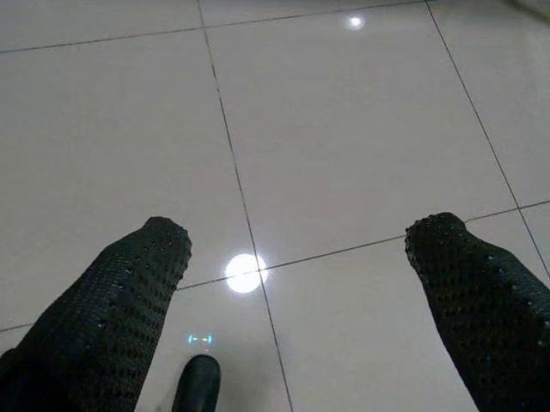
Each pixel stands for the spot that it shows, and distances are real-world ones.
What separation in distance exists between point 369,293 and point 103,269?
2.045 feet

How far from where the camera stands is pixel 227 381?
1.896ft

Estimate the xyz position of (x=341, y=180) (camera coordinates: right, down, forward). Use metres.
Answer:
(0.137, -0.042, 0.714)

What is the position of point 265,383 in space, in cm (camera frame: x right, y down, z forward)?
(-1.7, 30.7, 58.1)

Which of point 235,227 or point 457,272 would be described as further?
point 235,227

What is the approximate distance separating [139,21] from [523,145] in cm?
93.4

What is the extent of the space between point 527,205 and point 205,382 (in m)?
0.737

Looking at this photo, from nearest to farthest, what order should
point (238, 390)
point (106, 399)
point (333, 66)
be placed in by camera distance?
point (106, 399), point (238, 390), point (333, 66)

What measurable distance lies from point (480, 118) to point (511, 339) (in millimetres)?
882

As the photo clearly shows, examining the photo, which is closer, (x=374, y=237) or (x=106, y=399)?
(x=106, y=399)

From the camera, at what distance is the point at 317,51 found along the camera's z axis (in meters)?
0.816

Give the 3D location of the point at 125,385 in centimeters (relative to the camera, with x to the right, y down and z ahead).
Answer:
(-2.9, 3.5, 6.6)

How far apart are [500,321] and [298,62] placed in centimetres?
81.5

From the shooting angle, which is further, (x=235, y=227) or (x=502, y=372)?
(x=235, y=227)

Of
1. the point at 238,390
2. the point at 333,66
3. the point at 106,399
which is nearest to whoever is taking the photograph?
the point at 106,399

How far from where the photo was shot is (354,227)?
0.679 metres

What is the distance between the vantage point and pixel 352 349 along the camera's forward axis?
60.0 cm

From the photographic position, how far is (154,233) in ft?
0.281

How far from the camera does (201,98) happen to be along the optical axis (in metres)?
0.748

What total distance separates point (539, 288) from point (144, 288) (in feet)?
0.254

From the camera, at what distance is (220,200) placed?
0.676 meters

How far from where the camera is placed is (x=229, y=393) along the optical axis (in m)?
0.573

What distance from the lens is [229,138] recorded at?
72.0cm
